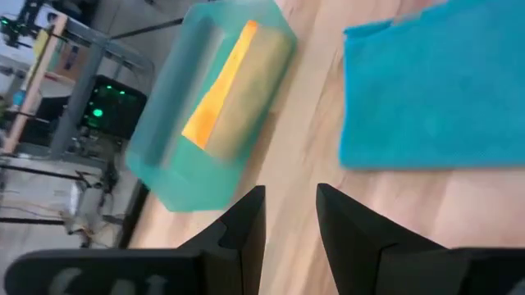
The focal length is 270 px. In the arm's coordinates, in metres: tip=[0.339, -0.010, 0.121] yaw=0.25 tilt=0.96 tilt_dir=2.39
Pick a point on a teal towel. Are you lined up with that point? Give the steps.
Teal towel: pixel (434, 90)
Where the gripper would land if lowered vertically: (380, 228)
Error right in the image: about 0.059 m
Error up in the image: about 0.099 m
Image right, in the arm's axes = (cos(yaw), sin(yaw)) = (cos(0.25), sin(0.25)) = (0.969, 0.247)
Image up, in the arm's axes = (-sin(yaw), cos(yaw)) = (-0.247, 0.969)
Move = error right * image right + error up * image up = 0.059 * (0.969, 0.247) + 0.099 * (-0.247, 0.969) = (0.033, 0.111) m
Goal = tip + move = (0.339, -0.010) + (0.033, 0.111) = (0.372, 0.101) m
Length of the move = sqrt(0.033^2 + 0.111^2) = 0.116 m
Lined up (within 0.02 m)? 0.116 >= 0.02, so no
